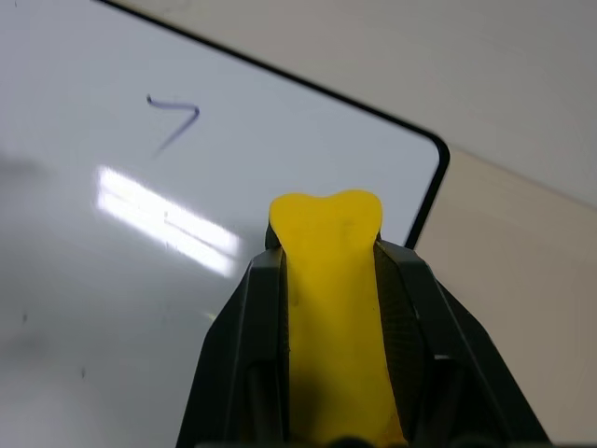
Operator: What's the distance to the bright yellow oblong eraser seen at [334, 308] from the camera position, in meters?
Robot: About 0.094m.
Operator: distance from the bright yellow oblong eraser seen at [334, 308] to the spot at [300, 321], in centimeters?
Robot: Roughly 0.9cm in a straight line.
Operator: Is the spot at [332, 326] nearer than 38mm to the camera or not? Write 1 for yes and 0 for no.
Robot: 0
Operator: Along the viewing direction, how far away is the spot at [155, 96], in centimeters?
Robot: It's about 19.2cm away.
